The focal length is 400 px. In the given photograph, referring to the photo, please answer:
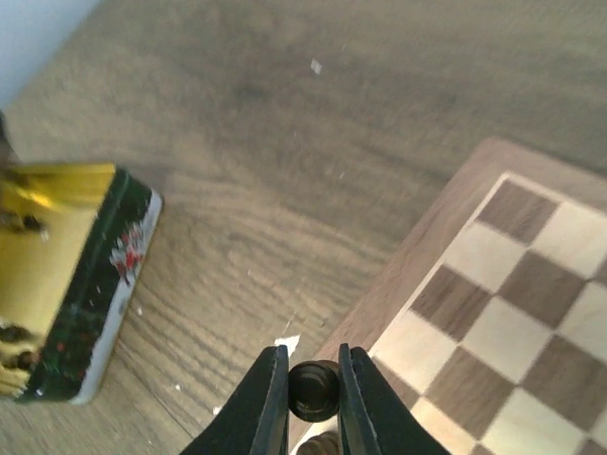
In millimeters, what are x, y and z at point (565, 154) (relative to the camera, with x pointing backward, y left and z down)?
(-239, -161, -45)

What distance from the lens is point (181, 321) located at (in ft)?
0.919

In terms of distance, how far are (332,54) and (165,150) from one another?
0.174m

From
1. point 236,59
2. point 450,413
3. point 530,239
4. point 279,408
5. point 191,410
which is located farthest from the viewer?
point 236,59

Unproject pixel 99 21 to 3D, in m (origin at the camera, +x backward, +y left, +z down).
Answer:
(-0.511, 0.266, -0.269)

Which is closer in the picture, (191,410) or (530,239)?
(530,239)

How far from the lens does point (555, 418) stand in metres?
0.167

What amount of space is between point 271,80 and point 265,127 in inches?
2.12

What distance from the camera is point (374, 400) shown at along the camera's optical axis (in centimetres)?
6.5

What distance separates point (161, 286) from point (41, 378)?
0.305ft

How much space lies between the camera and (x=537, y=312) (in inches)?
7.34

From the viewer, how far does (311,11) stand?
1.240 ft

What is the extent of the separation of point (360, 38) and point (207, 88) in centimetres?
15.0

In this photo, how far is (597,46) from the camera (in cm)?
26.3

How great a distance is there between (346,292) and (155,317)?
0.474 ft

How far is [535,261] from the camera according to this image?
0.196 m

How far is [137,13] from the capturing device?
0.487 meters

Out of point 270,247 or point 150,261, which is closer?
point 270,247

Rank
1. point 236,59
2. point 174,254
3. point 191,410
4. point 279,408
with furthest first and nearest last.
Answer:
point 236,59
point 174,254
point 191,410
point 279,408

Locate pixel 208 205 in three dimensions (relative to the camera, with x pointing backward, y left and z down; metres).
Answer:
(-0.317, 0.076, -0.018)

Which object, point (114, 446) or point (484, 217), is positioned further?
point (114, 446)

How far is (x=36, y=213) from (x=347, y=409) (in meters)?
0.410

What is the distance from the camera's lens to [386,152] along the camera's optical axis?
0.283 meters
